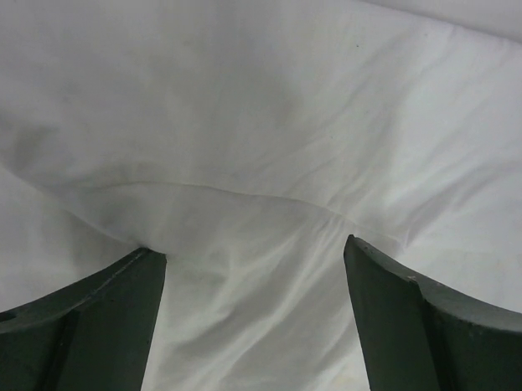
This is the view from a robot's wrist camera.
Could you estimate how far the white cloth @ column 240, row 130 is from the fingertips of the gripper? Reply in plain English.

The white cloth @ column 240, row 130 is 48 millimetres away.

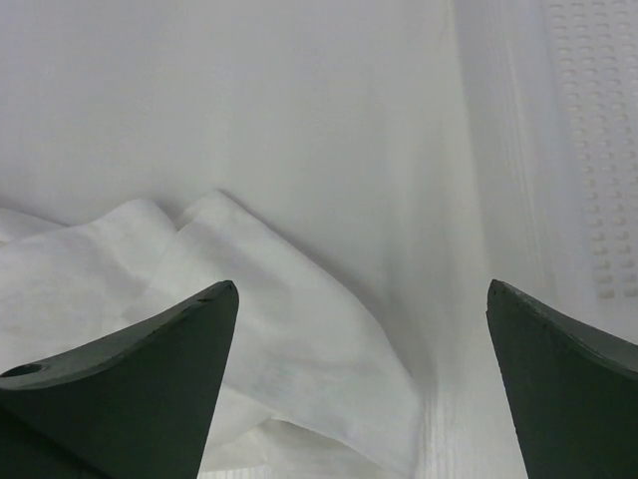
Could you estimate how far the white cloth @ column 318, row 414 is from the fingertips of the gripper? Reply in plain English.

The white cloth @ column 318, row 414 is 154 millimetres away.

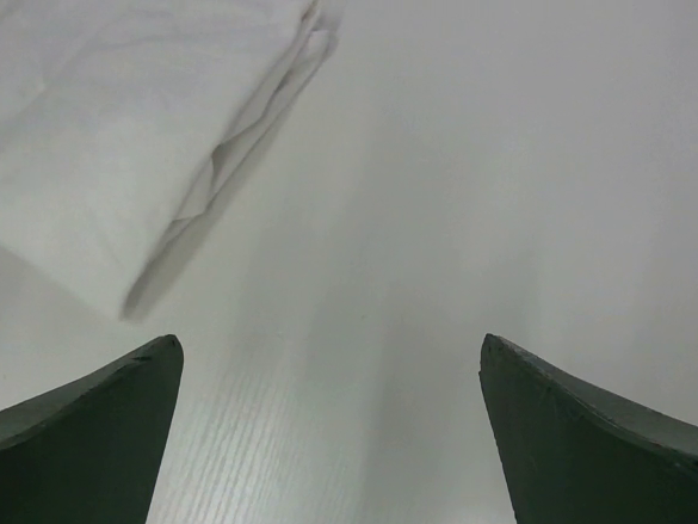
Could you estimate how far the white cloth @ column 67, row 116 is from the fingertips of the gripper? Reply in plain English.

The white cloth @ column 67, row 116 is 294 millimetres away.

